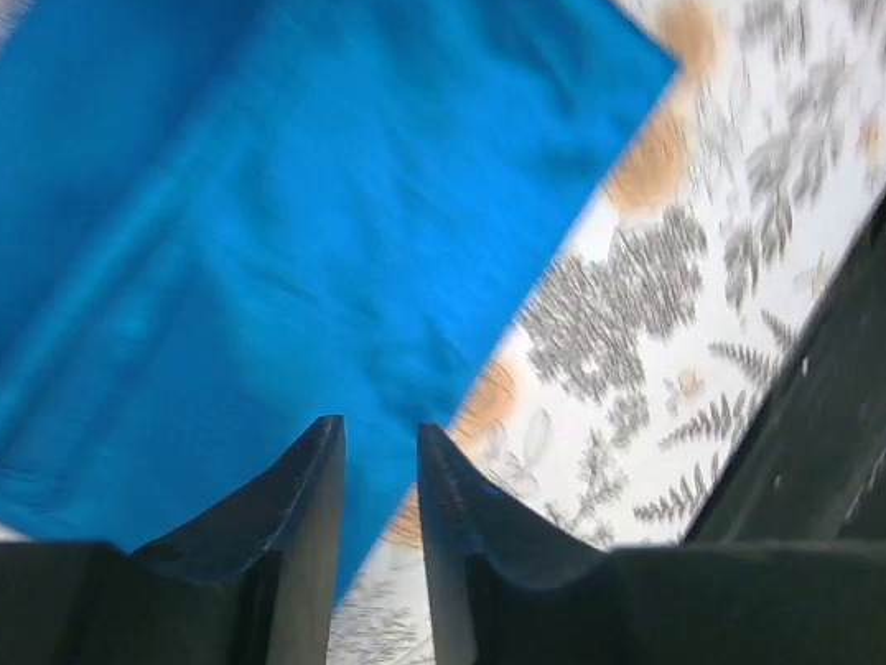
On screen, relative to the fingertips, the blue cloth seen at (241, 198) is higher.
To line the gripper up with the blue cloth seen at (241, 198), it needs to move 4.3 centimetres left.
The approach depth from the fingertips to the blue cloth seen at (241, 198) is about 8.2 centimetres.
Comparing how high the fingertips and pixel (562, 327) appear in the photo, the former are lower.
